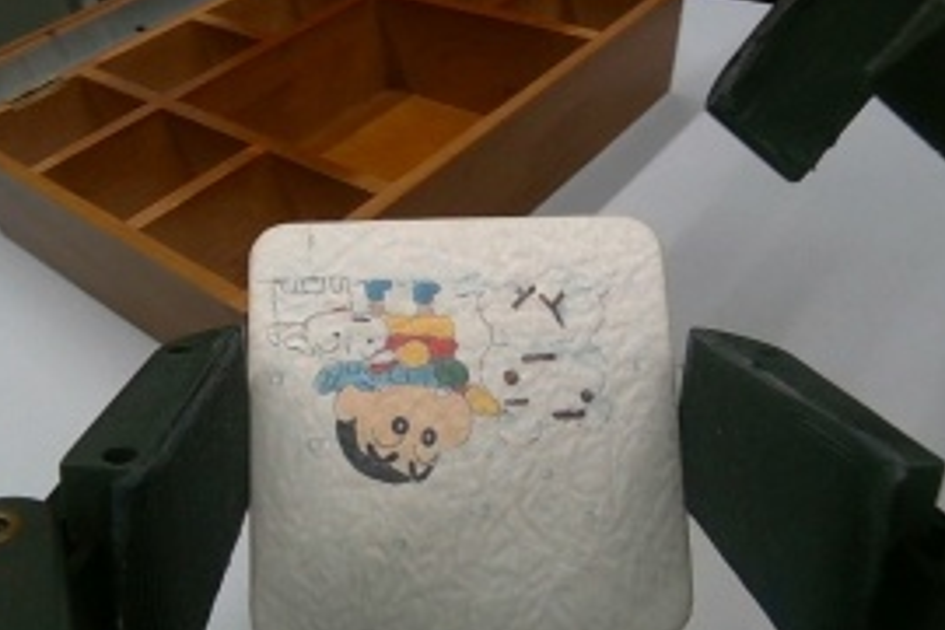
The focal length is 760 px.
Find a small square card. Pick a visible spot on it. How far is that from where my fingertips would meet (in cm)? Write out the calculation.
Where the fingertips would meet: at (484, 392), depth ≈ 11.2 cm
Small square card: at (470, 505), depth ≈ 9.2 cm
Ahead = object depth - fingertip depth = 9.2 - 11.2 = -2.0 cm
Right of the fingertips ≈ -0.3 cm
Down from the fingertips ≈ 1.3 cm
Straight-line distance = sqrt(ahead^2 + right^2 + down^2) = sqrt((-2.0)^2 + (-0.3)^2 + 1.3^2) = 2.4 cm
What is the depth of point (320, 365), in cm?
9.5
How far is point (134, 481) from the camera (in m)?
0.063
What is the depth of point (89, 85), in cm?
33.1
